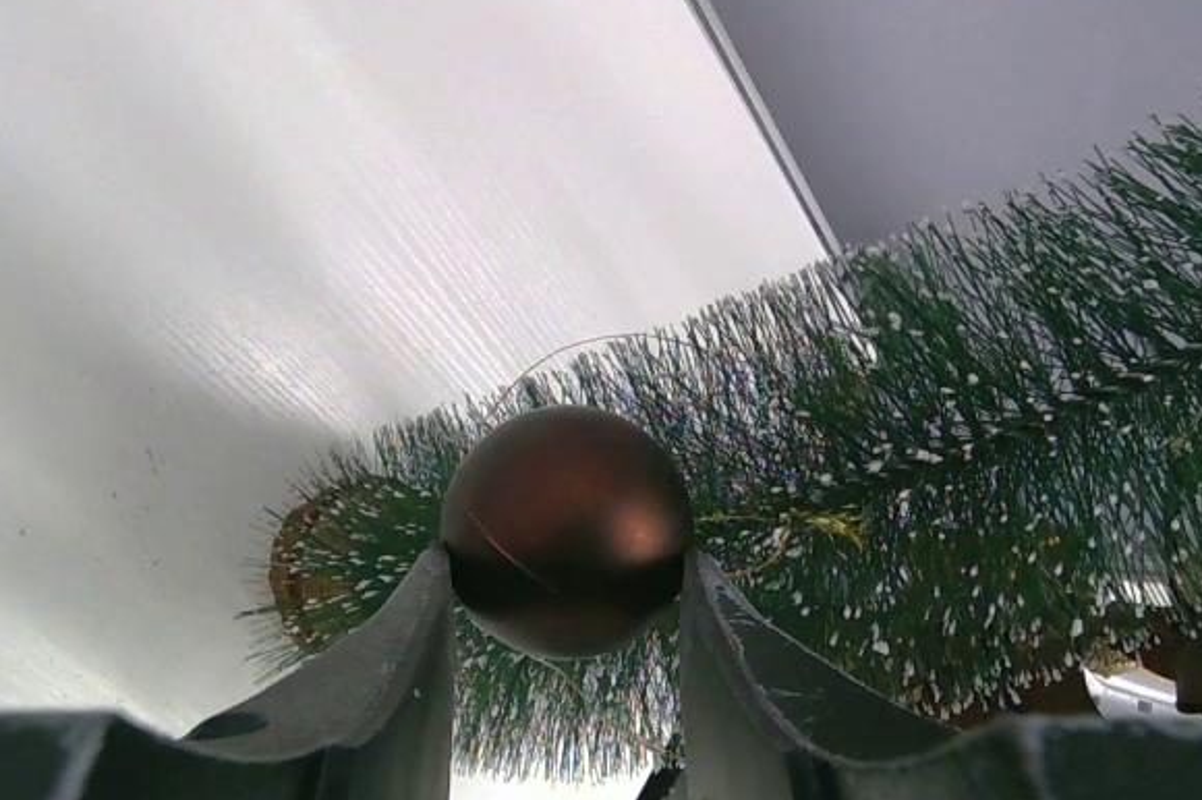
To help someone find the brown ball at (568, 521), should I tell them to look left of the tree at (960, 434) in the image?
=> yes
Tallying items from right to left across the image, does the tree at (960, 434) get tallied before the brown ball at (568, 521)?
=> yes
